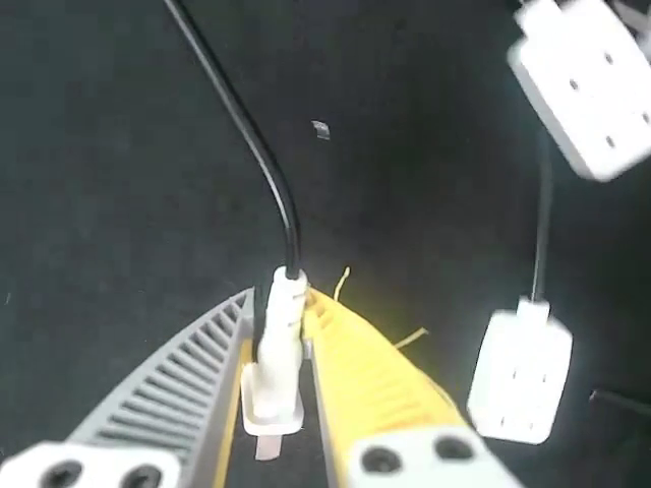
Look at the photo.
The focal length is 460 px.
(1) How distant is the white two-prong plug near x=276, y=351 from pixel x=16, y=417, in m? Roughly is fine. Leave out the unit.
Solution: 0.17
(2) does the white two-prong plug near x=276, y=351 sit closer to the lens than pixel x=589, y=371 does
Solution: yes
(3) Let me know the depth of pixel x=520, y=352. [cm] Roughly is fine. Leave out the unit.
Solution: 17
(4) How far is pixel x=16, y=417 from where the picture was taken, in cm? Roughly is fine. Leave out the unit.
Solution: 22
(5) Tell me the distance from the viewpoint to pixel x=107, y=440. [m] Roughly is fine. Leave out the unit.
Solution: 0.08
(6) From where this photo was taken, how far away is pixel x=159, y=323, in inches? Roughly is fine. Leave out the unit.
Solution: 8
